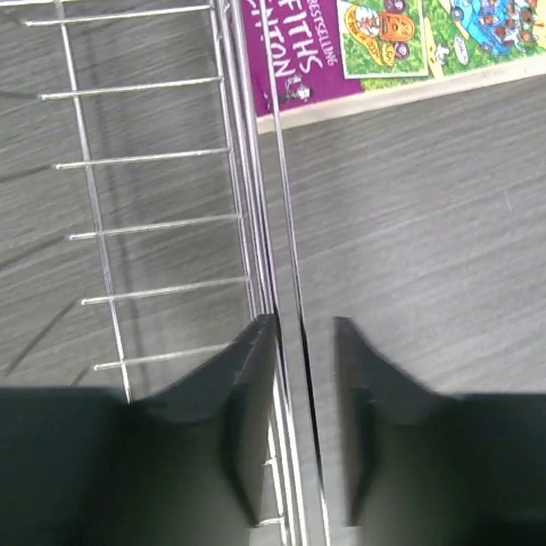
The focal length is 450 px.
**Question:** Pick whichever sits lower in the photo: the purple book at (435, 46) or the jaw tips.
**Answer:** the jaw tips

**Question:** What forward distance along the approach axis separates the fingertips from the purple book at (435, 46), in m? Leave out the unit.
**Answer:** 0.125

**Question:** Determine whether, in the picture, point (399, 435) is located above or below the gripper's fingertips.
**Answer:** below

